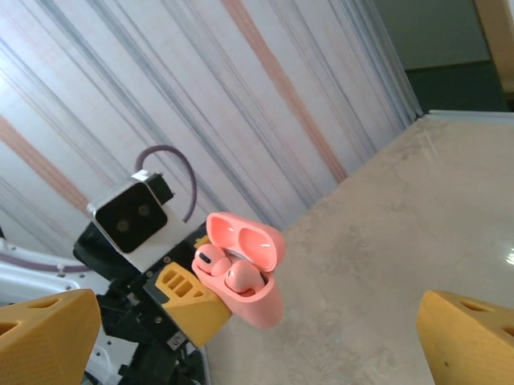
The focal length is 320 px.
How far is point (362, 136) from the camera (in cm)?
83.2
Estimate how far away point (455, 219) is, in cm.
48.9
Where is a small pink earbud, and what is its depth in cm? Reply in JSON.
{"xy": [213, 261], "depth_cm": 17.3}
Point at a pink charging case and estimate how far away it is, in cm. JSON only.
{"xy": [249, 240], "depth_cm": 16.6}
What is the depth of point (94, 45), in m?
0.627
